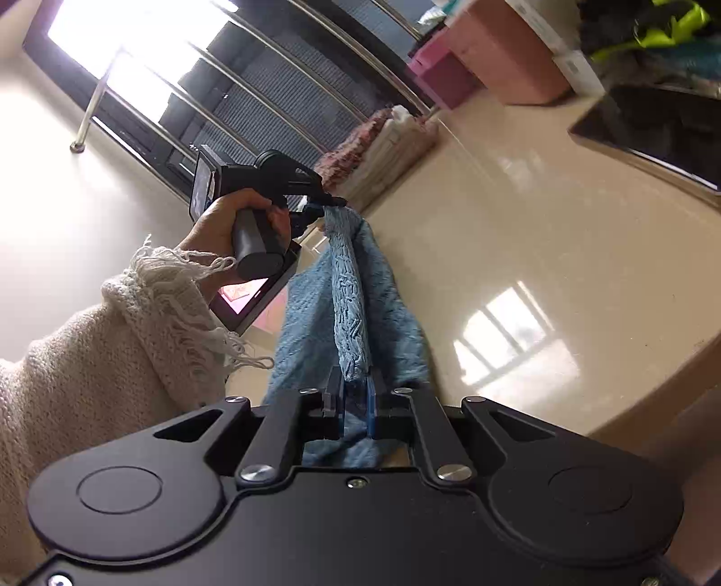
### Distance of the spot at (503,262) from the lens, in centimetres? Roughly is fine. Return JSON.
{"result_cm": 19}

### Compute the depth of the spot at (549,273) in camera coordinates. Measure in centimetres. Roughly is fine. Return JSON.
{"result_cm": 15}

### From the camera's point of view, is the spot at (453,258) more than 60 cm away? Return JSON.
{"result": false}

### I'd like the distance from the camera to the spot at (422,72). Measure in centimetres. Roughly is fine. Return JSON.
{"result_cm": 56}

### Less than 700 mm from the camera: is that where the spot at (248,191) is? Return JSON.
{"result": true}

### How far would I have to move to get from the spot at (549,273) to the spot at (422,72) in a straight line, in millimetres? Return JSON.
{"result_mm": 600}

